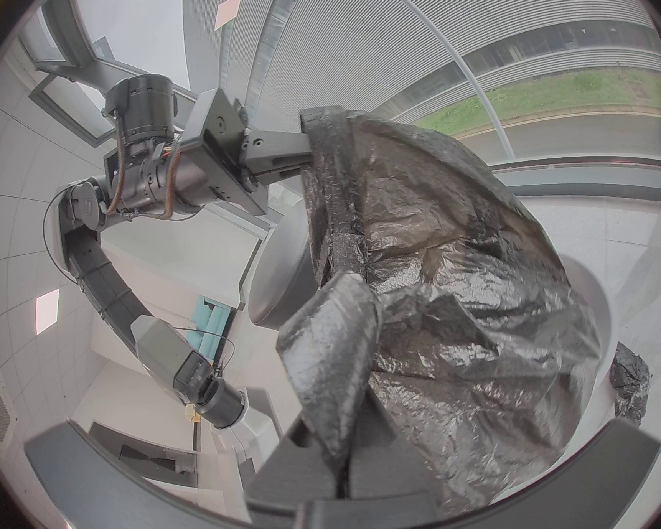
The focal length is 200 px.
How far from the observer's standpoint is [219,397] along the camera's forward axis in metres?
0.284

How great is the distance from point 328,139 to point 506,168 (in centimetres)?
63.1

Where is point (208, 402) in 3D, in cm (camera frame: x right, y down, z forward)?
(-21.4, 23.7, 27.1)

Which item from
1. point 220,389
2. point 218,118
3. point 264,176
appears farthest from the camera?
point 220,389

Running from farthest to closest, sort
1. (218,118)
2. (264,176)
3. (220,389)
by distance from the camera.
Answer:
(220,389), (264,176), (218,118)

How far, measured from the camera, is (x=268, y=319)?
1.189 feet

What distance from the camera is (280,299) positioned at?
0.340 meters

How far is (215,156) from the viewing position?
3.90 inches

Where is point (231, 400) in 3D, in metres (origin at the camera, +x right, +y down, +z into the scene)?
(-0.184, 0.249, 0.300)

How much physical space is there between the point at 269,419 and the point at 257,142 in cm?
41.8

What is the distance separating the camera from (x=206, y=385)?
0.949 ft

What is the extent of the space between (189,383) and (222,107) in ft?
1.239

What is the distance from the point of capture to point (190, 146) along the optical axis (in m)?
0.083

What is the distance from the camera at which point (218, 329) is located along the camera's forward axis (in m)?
3.435

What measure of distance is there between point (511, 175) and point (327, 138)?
61.3cm

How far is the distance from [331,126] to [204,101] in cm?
8.2

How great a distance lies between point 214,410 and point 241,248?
3721 mm

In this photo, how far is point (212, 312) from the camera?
3435 mm

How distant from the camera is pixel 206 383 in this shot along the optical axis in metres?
0.289

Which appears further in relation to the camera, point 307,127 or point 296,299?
point 296,299

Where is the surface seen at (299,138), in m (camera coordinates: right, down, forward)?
(-0.022, -0.086, 0.121)

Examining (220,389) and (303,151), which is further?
(220,389)
